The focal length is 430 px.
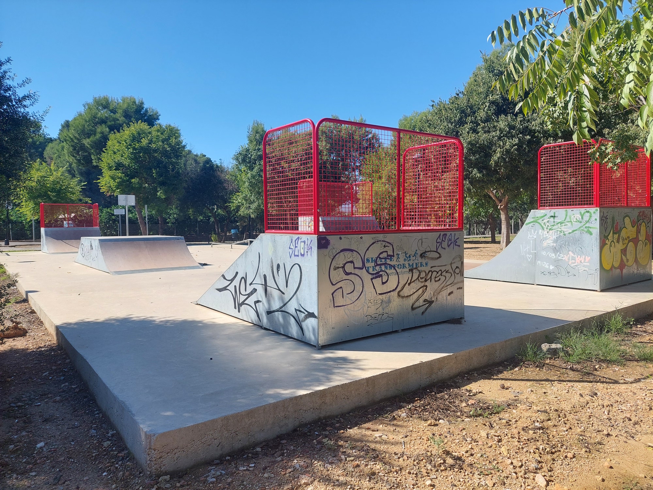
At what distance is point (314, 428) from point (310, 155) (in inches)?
116

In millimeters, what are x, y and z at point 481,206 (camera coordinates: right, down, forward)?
(9173, -2271, 25281)

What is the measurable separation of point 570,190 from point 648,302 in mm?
2823

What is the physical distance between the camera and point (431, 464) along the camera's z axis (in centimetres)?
297

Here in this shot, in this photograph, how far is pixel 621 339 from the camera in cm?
609

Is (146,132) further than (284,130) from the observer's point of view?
Yes

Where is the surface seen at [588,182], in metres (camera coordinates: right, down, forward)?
(5.44, -1.29, 8.88)

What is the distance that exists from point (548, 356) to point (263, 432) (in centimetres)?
379

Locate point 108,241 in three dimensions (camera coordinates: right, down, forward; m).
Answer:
(-6.97, -0.12, 13.66)

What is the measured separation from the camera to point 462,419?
12.1 ft

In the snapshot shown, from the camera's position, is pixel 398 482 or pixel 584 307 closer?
pixel 398 482

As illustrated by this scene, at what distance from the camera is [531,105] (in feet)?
11.6

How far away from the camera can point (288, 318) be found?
17.5 feet

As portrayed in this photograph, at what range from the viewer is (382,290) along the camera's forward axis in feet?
17.6

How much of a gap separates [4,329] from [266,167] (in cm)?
462

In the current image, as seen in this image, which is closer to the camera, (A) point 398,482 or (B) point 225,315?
(A) point 398,482

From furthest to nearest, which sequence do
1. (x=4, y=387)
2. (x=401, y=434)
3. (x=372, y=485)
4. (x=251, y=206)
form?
(x=251, y=206)
(x=4, y=387)
(x=401, y=434)
(x=372, y=485)

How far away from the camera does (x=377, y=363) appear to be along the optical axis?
14.1 ft

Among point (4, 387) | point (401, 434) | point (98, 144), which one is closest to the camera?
point (401, 434)

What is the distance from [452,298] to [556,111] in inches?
171

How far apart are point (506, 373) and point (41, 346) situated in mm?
6105

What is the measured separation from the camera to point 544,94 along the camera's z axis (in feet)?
10.8

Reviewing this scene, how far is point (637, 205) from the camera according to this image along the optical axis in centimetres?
971
